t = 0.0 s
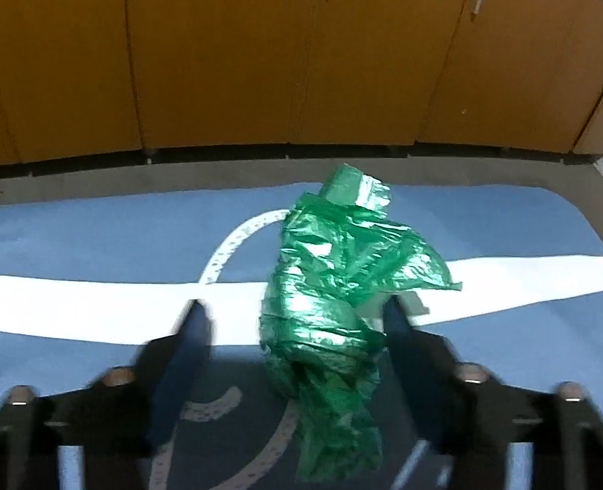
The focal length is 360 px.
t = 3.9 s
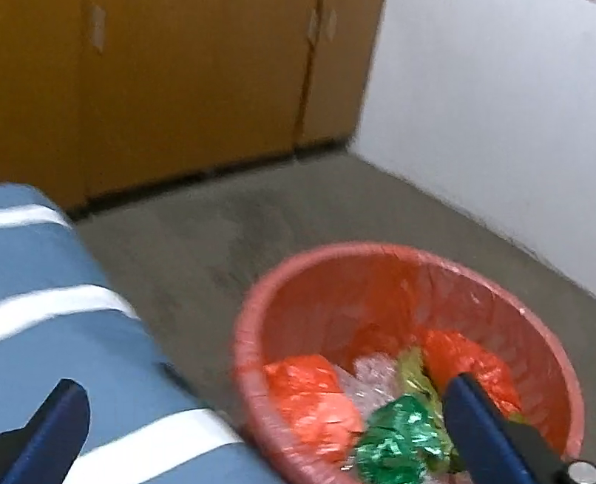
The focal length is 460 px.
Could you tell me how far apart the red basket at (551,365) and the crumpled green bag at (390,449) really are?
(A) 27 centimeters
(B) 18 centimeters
B
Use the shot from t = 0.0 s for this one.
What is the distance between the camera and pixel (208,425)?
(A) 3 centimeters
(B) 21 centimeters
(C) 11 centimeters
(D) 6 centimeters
C
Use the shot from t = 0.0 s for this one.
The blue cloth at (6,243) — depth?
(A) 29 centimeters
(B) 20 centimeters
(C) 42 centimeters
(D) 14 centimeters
D
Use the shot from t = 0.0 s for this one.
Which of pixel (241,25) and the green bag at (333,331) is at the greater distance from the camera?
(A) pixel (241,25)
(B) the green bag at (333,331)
A
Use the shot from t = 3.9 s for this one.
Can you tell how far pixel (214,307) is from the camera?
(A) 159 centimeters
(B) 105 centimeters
B
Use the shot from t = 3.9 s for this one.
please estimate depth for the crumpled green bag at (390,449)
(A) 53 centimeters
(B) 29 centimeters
B
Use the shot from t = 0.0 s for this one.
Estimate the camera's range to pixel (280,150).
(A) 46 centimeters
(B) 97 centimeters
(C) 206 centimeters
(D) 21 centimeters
B
